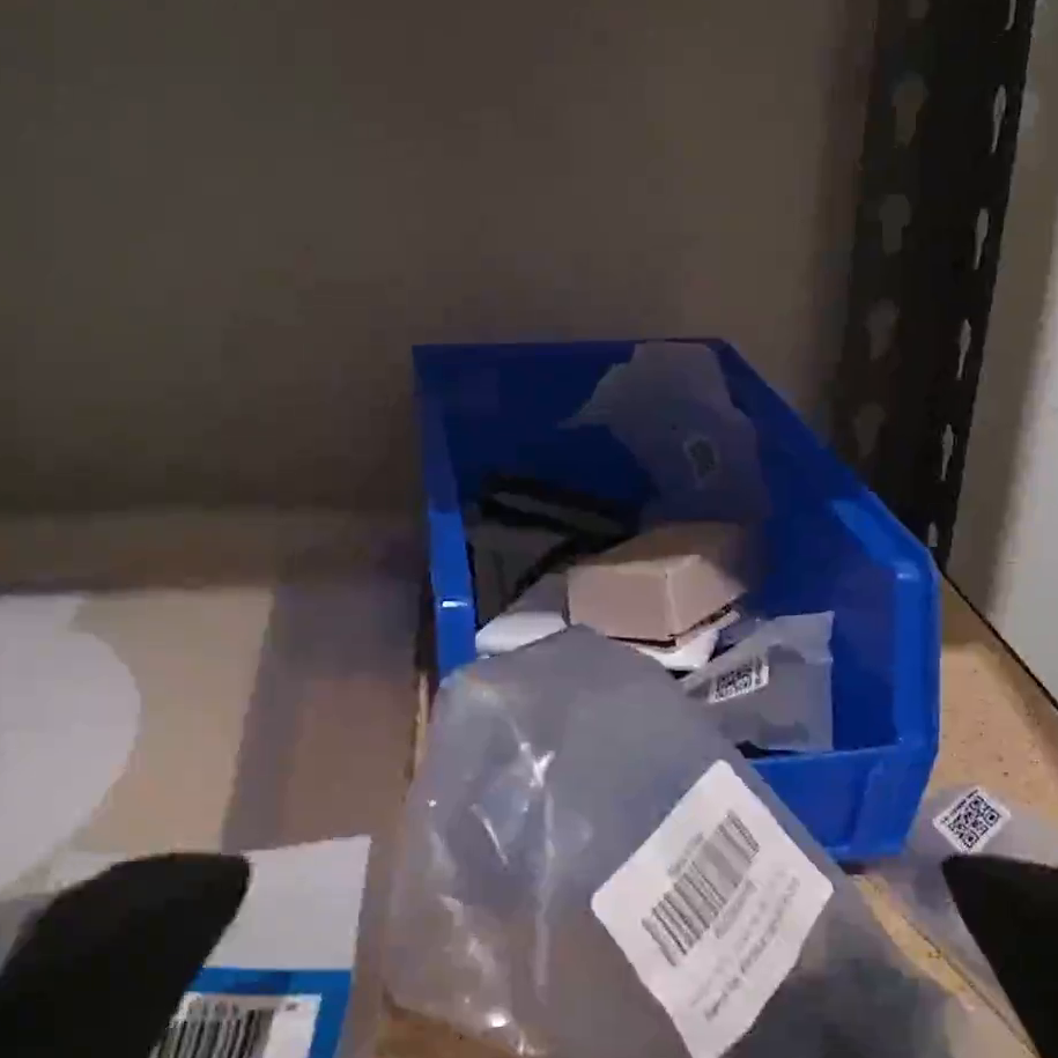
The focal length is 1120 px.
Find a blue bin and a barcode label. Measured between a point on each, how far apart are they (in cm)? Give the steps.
Blue bin: pixel (490, 405), depth ≈ 36.9 cm
Barcode label: pixel (717, 907), depth ≈ 17.2 cm
Gap in the image plane ≈ 12.1 cm
Depth gap = 36.9 − 17.2 = 19.7 cm
Distance = √(gap in the image plane² + depth gap²) = √(12.1² + 19.7²) = 23.1 cm
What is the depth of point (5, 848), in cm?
18.8
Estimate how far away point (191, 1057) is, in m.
0.141
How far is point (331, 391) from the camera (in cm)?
39.8
